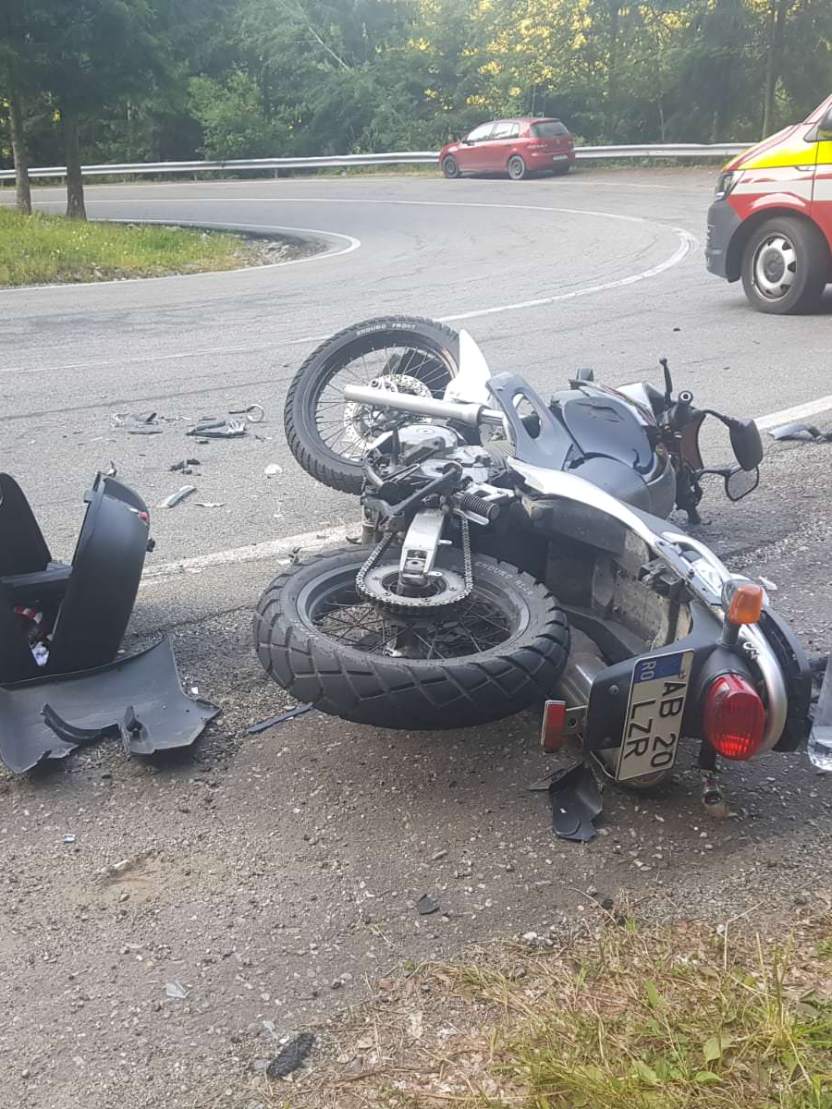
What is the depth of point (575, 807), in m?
2.97
